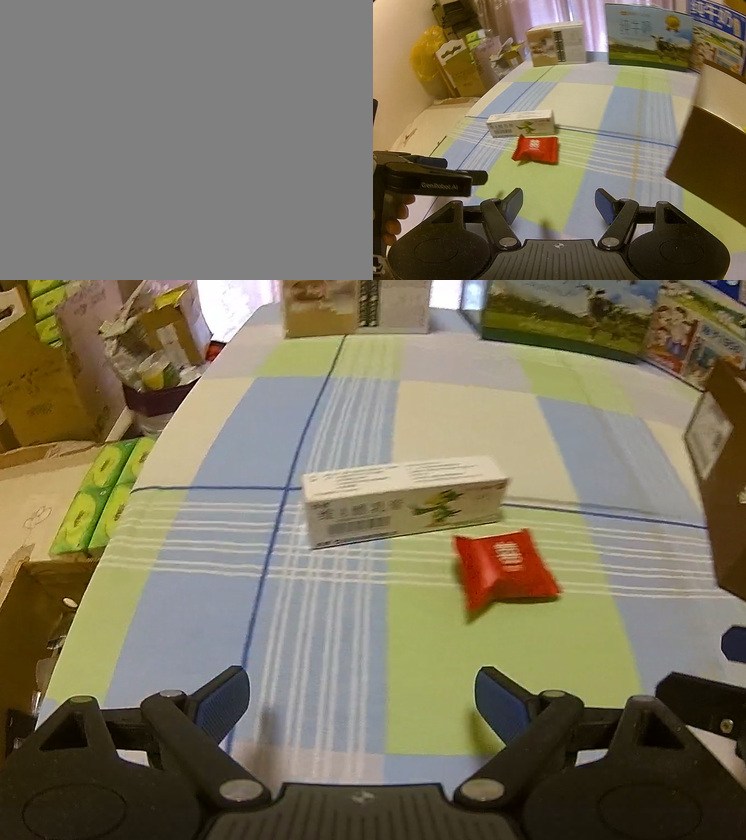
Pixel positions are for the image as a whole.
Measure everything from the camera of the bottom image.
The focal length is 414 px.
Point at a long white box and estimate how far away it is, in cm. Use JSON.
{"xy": [404, 501], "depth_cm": 23.8}
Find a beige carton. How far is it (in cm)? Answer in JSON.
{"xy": [358, 282], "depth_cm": 39.9}
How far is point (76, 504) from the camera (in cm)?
53.5
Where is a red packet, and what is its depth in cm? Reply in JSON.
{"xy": [506, 570], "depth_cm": 21.6}
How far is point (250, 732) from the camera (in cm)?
18.0
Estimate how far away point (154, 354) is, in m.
0.800
